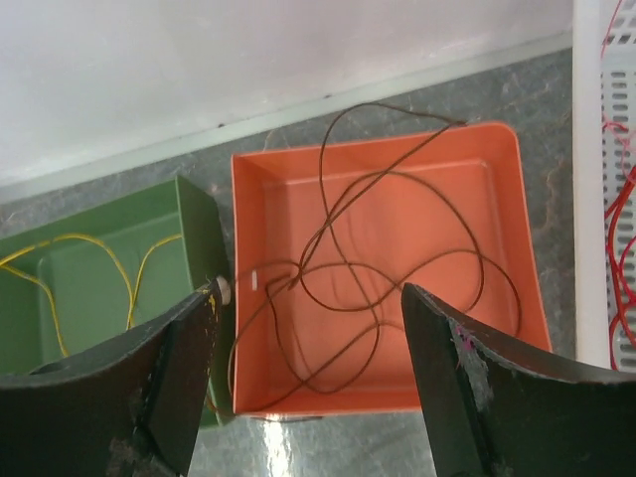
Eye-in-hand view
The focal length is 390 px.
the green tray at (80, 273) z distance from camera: 36 centimeters.
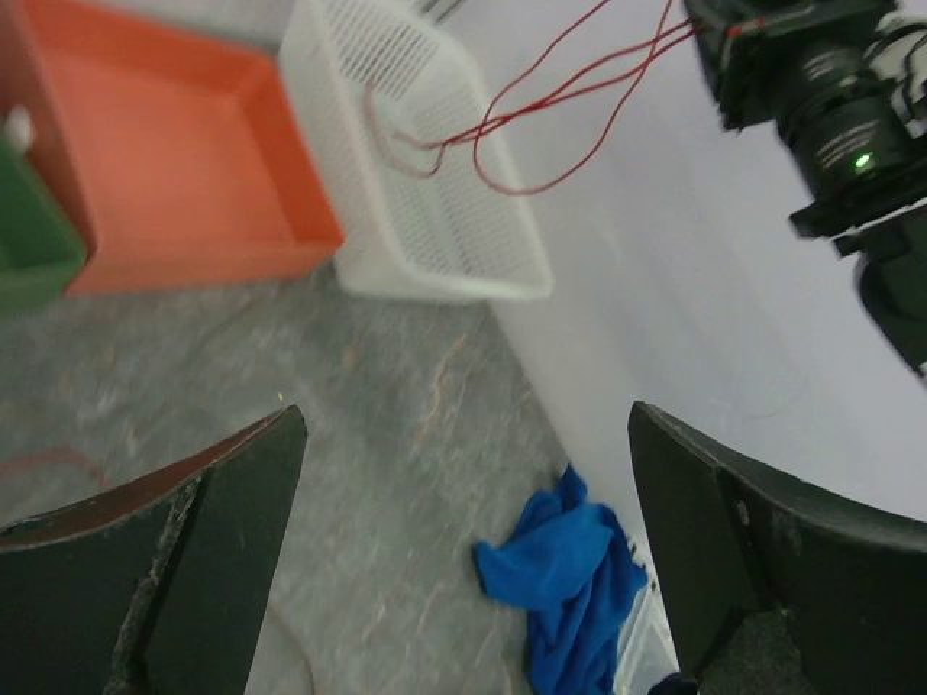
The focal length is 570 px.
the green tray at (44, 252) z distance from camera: 30 centimeters.
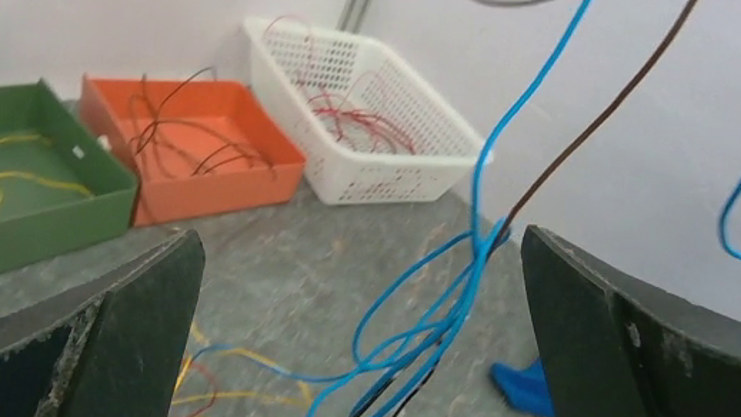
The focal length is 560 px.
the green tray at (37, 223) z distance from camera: 44 centimeters.
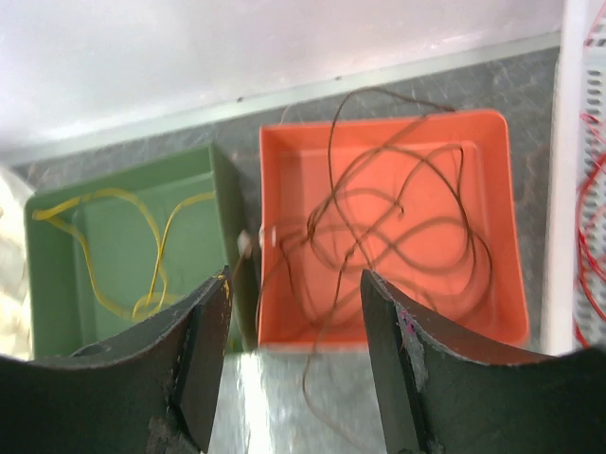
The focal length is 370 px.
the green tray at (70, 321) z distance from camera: 37 centimeters.
